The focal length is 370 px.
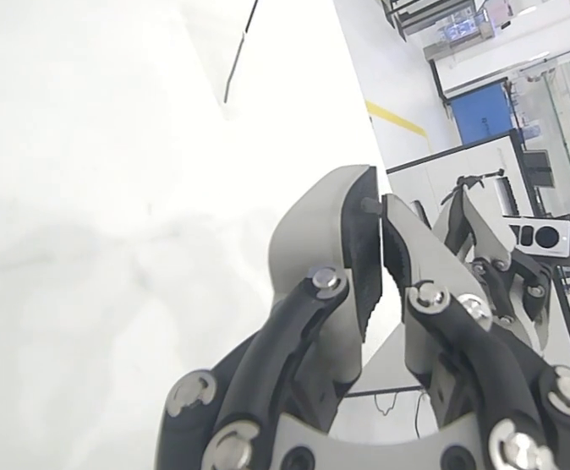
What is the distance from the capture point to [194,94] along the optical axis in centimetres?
28.3

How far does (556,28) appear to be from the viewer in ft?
7.981

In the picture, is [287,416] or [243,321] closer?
[287,416]

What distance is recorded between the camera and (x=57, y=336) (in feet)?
0.648

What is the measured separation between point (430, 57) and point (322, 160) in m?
3.440

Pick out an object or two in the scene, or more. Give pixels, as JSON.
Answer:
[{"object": "spare tie", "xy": [241, 45]}]

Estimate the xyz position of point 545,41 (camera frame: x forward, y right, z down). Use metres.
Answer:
(2.511, 2.140, -1.595)

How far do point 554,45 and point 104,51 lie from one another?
3.519m

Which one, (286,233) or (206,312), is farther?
(206,312)

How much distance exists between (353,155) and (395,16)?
2.853 metres

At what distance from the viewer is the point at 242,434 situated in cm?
7.0

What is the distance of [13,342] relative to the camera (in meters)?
0.185

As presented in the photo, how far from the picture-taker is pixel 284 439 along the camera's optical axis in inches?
2.75

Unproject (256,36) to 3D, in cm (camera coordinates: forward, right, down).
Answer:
(35.9, -2.5, -19.6)

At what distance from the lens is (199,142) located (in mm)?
281

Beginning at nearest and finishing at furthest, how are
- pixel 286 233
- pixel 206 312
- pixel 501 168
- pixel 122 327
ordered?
1. pixel 286 233
2. pixel 122 327
3. pixel 206 312
4. pixel 501 168

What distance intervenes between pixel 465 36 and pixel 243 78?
11.444 ft

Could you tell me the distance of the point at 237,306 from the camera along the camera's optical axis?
0.933 feet
